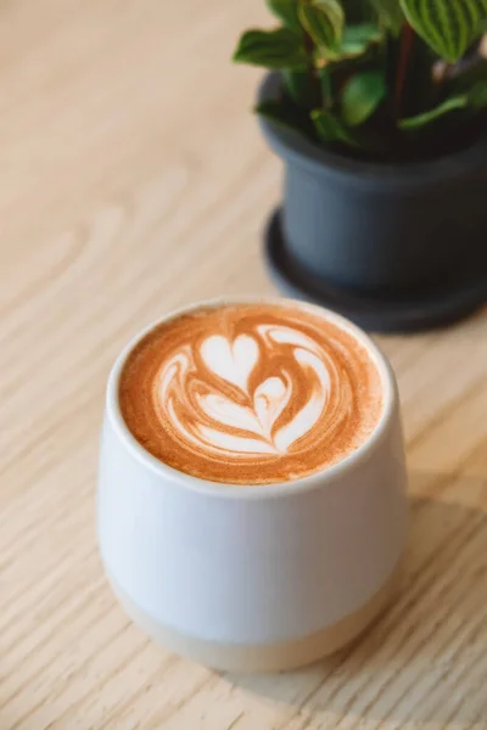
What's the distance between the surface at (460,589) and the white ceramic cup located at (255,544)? Somewhere around 3.9 inches.
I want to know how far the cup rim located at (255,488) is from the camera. Estimated at 16.1 inches.
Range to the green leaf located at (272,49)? Its depth is about 20.3 inches.
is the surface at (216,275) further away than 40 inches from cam No.
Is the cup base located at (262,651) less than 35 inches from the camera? Yes.
